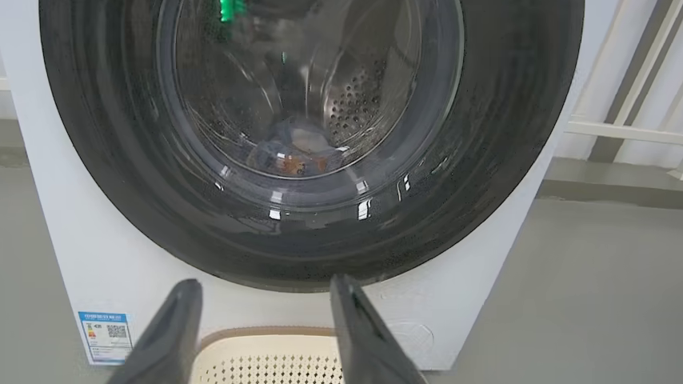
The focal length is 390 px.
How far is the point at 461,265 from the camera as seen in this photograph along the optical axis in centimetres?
53.7

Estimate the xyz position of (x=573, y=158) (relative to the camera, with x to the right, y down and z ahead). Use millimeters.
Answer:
(794, -114, 1503)

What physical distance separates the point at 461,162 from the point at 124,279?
421 millimetres

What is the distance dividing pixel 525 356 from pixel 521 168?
451 millimetres

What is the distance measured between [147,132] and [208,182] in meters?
0.082

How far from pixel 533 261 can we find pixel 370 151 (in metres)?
0.727

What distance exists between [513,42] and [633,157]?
1385 mm

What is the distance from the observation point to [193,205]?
402mm

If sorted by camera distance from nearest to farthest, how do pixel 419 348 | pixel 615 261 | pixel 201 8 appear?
pixel 201 8 → pixel 419 348 → pixel 615 261

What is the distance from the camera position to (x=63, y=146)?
36.7cm

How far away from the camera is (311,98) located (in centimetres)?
41.9

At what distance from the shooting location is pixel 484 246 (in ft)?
1.731

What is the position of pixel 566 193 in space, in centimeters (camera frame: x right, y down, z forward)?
(71.7, 0.8, 138.7)

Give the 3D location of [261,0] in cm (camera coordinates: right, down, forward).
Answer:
(-7.6, -17.9, 36.7)

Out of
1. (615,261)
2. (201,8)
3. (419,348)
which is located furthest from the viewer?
(615,261)

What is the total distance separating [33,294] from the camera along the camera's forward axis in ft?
2.068

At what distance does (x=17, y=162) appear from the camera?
951 millimetres

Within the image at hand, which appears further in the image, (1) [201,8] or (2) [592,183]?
(2) [592,183]

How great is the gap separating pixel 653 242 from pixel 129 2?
136.0 cm

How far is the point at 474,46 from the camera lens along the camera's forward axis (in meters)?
0.377

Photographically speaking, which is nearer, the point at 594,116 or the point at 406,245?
the point at 406,245

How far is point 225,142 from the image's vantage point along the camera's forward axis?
1.376 feet

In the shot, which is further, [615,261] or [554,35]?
[615,261]
